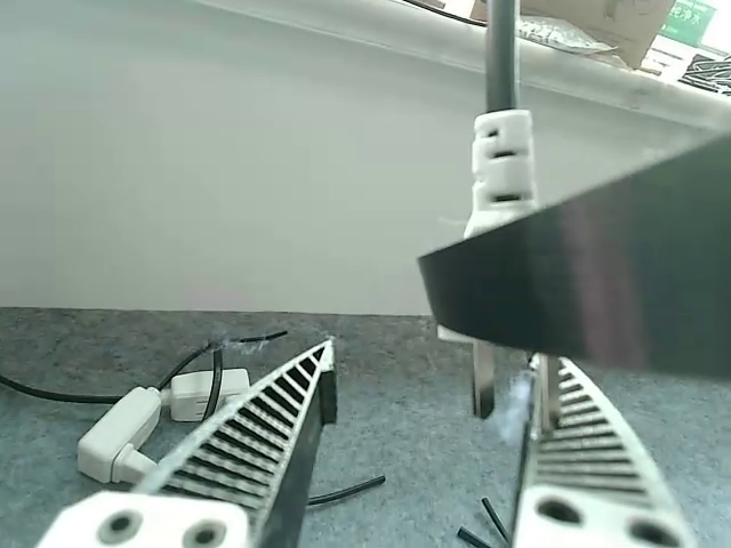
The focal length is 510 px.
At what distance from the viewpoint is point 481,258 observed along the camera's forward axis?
7.2 cm

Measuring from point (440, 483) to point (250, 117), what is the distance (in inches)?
11.54

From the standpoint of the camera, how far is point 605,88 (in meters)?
0.423

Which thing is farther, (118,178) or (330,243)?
(330,243)

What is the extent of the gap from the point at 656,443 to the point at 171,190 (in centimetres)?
45.7

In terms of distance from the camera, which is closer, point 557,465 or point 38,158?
point 557,465

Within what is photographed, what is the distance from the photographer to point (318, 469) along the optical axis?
34.6 centimetres

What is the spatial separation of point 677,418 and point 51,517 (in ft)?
1.687

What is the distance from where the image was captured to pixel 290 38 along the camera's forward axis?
34.9 centimetres

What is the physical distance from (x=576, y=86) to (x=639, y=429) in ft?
0.996

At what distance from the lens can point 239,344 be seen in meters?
0.436

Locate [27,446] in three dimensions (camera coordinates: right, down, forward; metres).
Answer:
(-0.203, 0.103, 0.310)

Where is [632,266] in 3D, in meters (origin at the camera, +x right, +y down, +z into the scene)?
(0.027, -0.001, 0.052)

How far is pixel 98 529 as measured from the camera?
67mm

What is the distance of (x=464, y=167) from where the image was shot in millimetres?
451

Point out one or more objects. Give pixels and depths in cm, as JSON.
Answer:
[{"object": "grey carpeted bench", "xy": [400, 389], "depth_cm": 43.6}]

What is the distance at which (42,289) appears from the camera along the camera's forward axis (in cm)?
40.1

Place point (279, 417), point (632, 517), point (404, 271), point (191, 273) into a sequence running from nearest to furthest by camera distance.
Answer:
point (632, 517) < point (279, 417) < point (191, 273) < point (404, 271)
